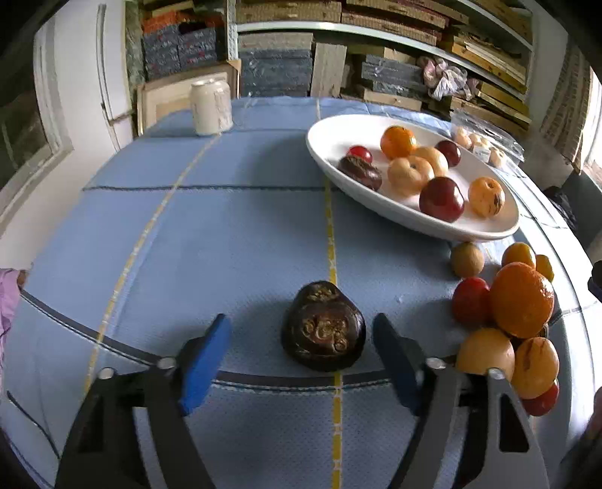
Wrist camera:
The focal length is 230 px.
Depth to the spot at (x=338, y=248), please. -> 163 millimetres
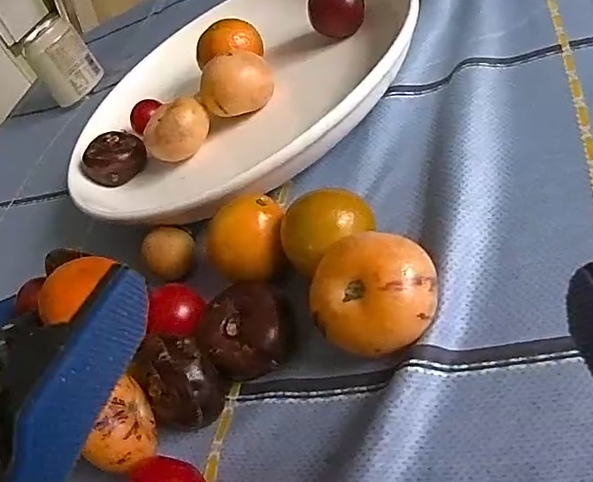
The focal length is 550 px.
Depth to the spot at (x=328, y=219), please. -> 206 millimetres
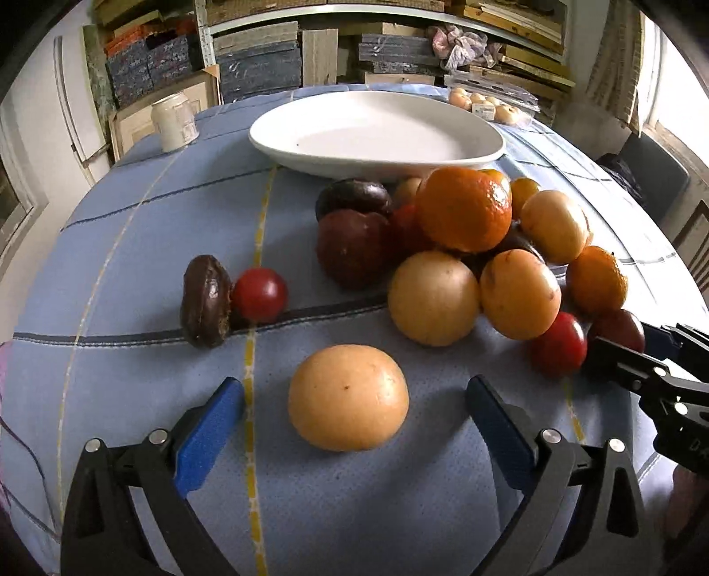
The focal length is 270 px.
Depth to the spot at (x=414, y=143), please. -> 243 millimetres
